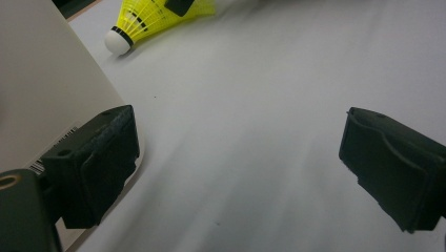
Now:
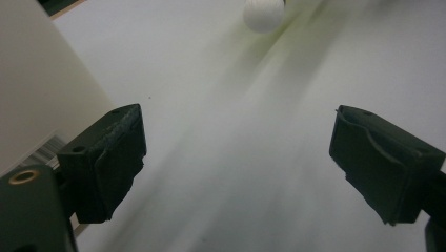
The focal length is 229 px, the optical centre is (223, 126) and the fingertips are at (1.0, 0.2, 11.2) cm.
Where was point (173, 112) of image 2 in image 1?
[177, 110]
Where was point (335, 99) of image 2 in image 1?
[341, 99]
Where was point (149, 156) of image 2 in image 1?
[153, 155]
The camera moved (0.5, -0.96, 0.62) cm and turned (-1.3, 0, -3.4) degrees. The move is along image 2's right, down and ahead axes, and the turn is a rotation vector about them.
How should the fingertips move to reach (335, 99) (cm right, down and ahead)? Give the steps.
Match in image 1: (341, 99)
Lens distortion: small
Corrected for the turn = (341, 99) rotated by (1.3, 0, 3.4) degrees = (343, 101)
Shift in x = 343 − 335 = 8 px, too small to triangulate
Depth ≈ 15.7 cm
Right of the camera = (x − centre x) × depth ÷ focal length = (335 − 223) × 15.7 ÷ 229 = 7.7 cm
Down from the camera = (y − centre y) × depth ÷ focal length = (99 − 126) × 15.7 ÷ 229 = -1.9 cm
Offset = (right, down, depth) − fingertips = (7.7, -1.9, 15.7) − (1.0, 0.2, 11.2) = (6.7, -2.1, 4.5) cm
Between the fingers? no
